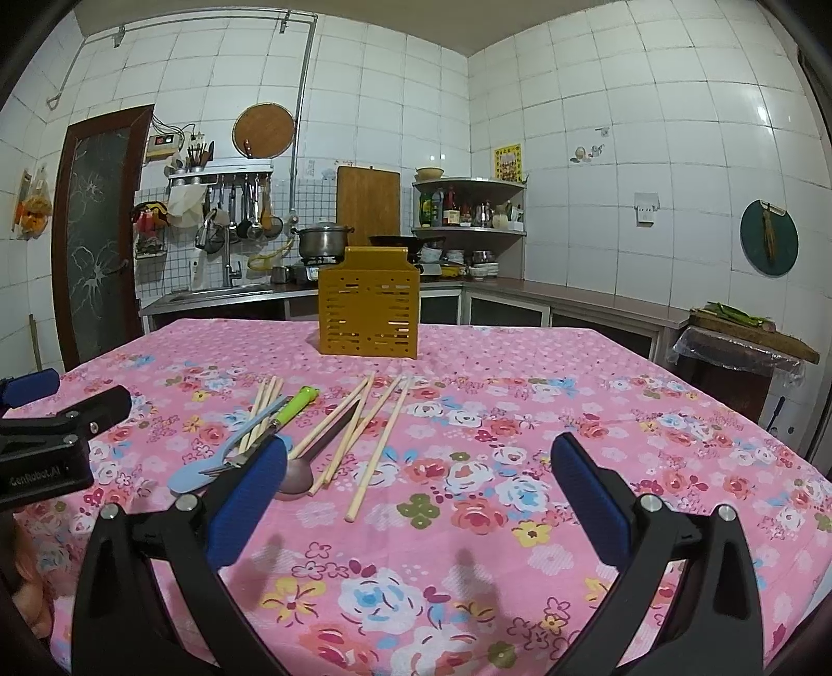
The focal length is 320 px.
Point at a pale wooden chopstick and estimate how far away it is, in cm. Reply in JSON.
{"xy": [388, 428], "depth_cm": 27.7}
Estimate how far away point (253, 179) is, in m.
1.371
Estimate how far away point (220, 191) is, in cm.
132.5
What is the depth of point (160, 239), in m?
1.222
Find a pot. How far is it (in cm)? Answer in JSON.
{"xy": [322, 240], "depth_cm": 138.0}
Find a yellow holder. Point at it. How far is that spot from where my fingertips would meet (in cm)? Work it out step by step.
Where the fingertips would meet: at (419, 430), depth: about 12.9 cm
Yellow holder: at (368, 297), depth: about 45.9 cm
Forward = object depth - fingertip depth = 45.9 - 12.9 = 33.0 cm
Right of the fingertips: about -7.2 cm
Down from the fingertips: about -10.1 cm
Straight-line distance = sqrt(forward^2 + right^2 + down^2) = sqrt(33.0^2 + (-7.2)^2 + (-10.1)^2) = 35.3 cm
